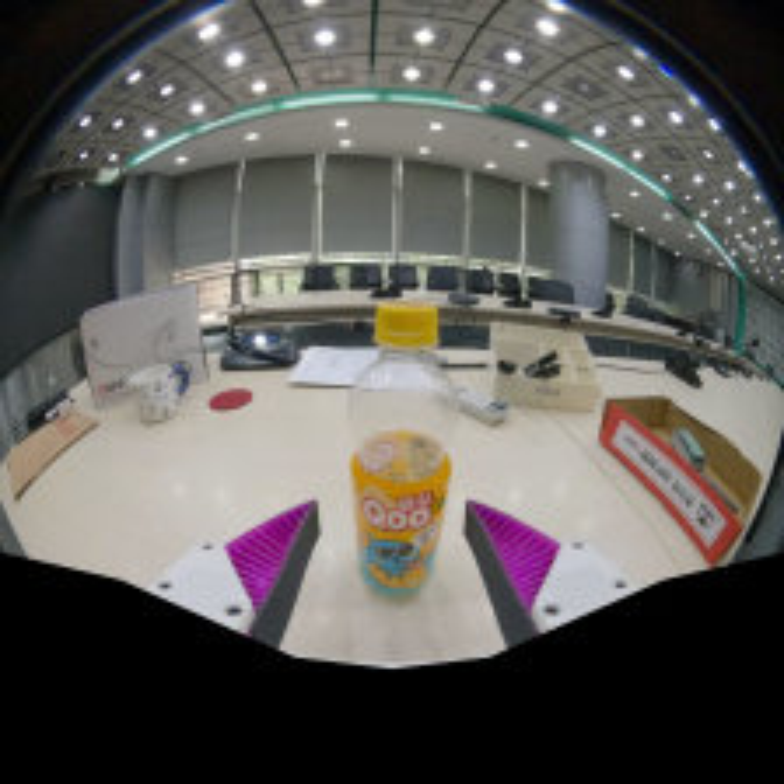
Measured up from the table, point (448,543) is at 0 cm.
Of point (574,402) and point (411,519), point (574,402) is lower.
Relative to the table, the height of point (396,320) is 21 cm.
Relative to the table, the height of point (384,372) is 18 cm.
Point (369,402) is 17 cm above the table.
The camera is 23 cm above the table.
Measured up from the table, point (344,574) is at 0 cm.
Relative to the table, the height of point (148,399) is 5 cm.
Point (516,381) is 5 cm above the table.
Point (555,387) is 4 cm above the table.
